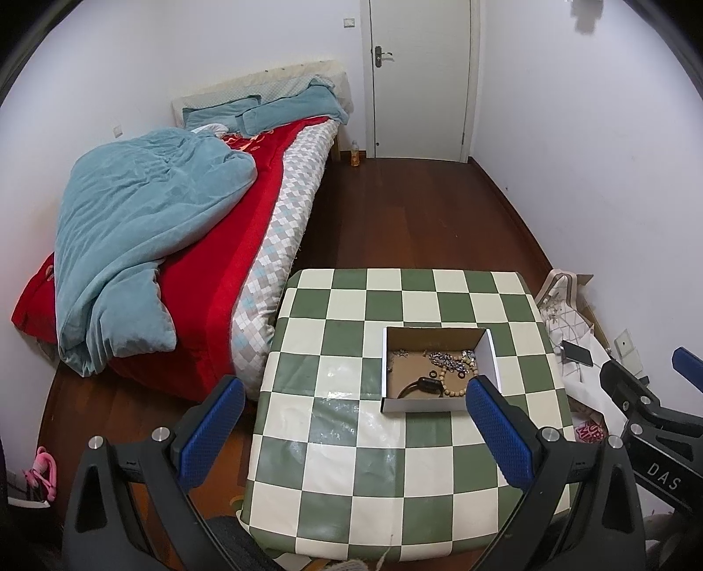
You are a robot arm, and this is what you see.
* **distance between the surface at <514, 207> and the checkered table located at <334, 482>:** 180 cm
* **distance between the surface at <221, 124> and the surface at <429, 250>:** 172 cm
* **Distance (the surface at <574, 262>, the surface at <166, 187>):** 165 cm
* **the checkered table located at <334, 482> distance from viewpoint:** 33 cm
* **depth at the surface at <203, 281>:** 54 cm
